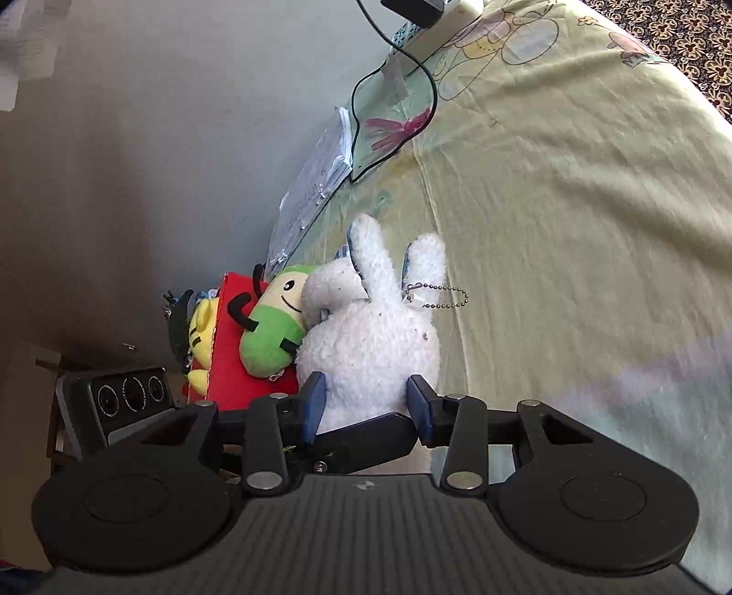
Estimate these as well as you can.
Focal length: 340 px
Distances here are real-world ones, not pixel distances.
Euclidean distance point (148,349) to point (350,180): 1.83 m
front-most of point (317,299), point (294,200): point (317,299)
point (148,349) camera range: 1.69 m
